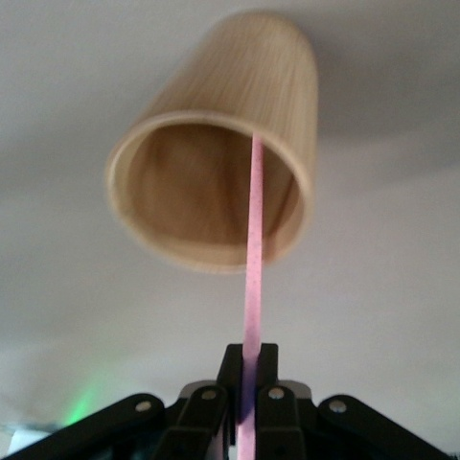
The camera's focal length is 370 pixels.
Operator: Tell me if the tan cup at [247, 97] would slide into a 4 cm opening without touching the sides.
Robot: No
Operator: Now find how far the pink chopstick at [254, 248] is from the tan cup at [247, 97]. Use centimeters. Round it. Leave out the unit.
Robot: 6
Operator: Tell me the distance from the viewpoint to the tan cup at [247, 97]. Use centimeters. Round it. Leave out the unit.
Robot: 15
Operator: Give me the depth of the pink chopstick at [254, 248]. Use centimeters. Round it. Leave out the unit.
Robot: 16
